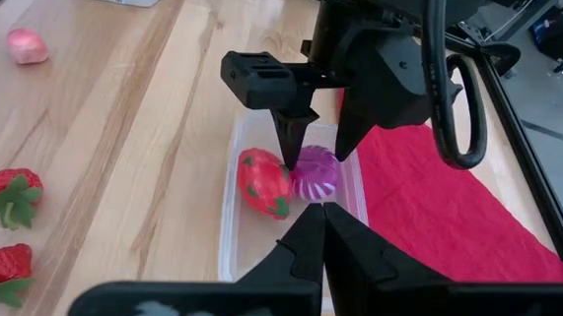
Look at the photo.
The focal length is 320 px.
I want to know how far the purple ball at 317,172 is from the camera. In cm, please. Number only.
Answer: 29.2
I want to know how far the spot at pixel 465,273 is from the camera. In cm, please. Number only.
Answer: 33.5
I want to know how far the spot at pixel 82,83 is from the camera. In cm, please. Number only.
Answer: 31.7
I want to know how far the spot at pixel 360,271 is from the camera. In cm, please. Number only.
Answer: 6.3
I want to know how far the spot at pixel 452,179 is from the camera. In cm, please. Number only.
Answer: 40.7
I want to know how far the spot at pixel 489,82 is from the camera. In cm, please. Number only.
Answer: 57.7
